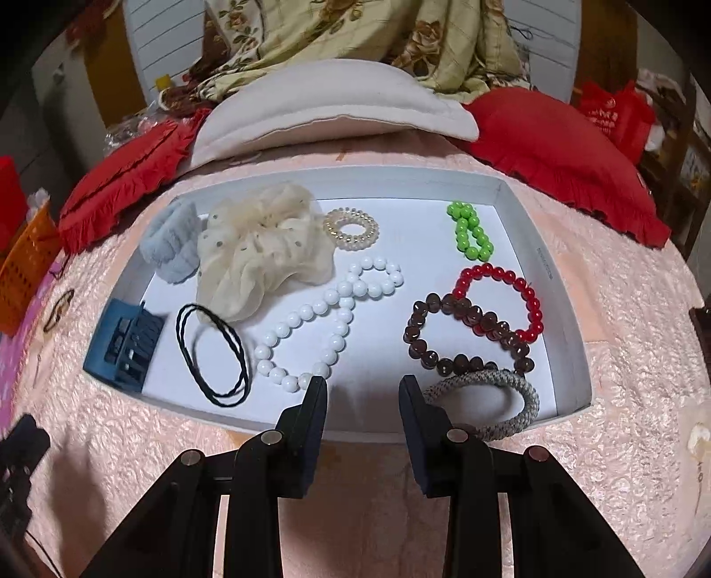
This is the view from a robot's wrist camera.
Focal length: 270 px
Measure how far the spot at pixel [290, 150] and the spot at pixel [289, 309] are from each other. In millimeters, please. 274 mm
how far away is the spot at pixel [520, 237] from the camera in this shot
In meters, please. 0.190 m
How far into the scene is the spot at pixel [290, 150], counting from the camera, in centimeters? 32.4 cm
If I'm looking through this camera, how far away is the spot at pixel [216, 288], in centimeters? 15.8 cm
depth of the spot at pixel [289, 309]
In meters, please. 0.176 m
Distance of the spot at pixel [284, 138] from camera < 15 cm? no
